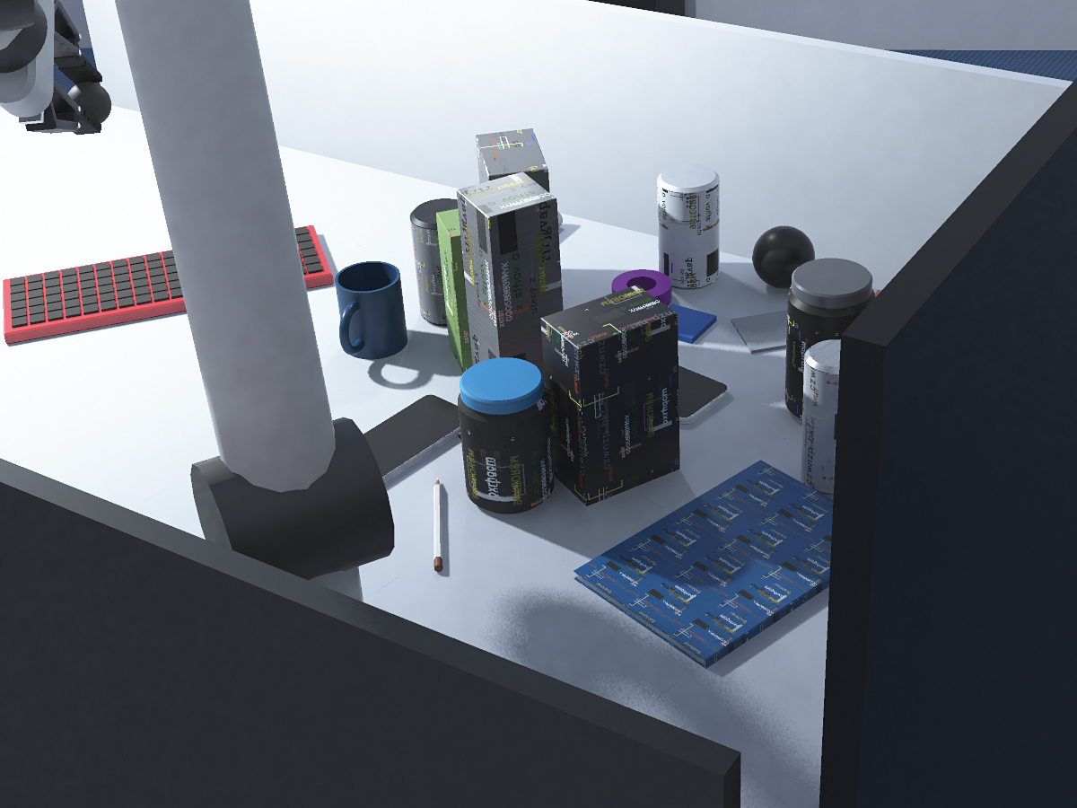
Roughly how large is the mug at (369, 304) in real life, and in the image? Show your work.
True span ≈ 10.4 cm
Opposite edges: (365, 261), (375, 358)
Span in pixels = sqrt((375 - 365)^2 + (358 - 261)^2) = 98 px
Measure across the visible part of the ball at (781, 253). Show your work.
True span ≈ 6.4 cm
Opposite edges: (761, 277), (801, 231)
Span in pixels = sqrt((801 - 761)^2 + (277 - 231)^2) = 61 px
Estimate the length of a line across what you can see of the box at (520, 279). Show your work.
True span ≈ 9.4 cm
Opposite edges: (465, 284), (560, 276)
Span in pixels = sqrt((560 - 465)^2 + (284 - 276)^2) = 95 px
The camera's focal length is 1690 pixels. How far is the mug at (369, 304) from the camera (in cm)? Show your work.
Distance = focal length * true span / span in pixels = 1690 * 10.4 / 98 = 179.3 cm
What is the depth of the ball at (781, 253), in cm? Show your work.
Distance = focal length * true span / span in pixels = 1690 * 6.4 / 61 = 177.3 cm
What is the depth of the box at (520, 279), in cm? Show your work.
Distance = focal length * true span / span in pixels = 1690 * 9.4 / 95 = 167.2 cm
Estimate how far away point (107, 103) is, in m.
1.514
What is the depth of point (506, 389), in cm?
146.4
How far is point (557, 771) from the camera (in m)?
0.966
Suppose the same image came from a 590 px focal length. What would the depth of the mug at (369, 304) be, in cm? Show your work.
Distance = focal length * true span / span in pixels = 590 * 10.4 / 98 = 62.6 cm
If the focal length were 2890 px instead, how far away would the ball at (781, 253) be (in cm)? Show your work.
Distance = focal length * true span / span in pixels = 2890 * 6.4 / 61 = 303.2 cm
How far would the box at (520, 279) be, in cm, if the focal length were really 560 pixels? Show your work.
Distance = focal length * true span / span in pixels = 560 * 9.4 / 95 = 55.4 cm
